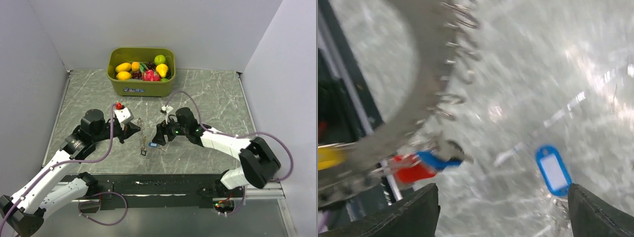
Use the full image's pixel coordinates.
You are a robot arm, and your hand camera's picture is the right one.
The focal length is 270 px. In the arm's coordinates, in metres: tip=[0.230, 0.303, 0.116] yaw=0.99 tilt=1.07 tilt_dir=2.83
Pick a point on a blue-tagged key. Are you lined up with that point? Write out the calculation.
Blue-tagged key: pixel (552, 169)
Spot straight below the gripper: (558, 191)
Offset right in the picture ≈ -0.005 m
Offset up in the picture ≈ 0.020 m
Picture right, in the arm's axes = (cos(yaw), sin(yaw)) = (cos(0.99), sin(0.99)) = (0.549, 0.836)
Picture up, in the arm's axes = (-sin(yaw), cos(yaw)) = (-0.836, 0.549)
Move = offset right × picture right + offset up × picture up = -0.005 × (0.549, 0.836) + 0.020 × (-0.836, 0.549) = (-0.019, 0.007) m
Goal = tip + move = (0.230, 0.303) + (-0.019, 0.007) = (0.211, 0.310) m
Distance to move = √((-0.019)² + 0.007²) = 0.02025 m
Lined up (within 0.02 m)? 0.02025 ≥ 0.02, so no
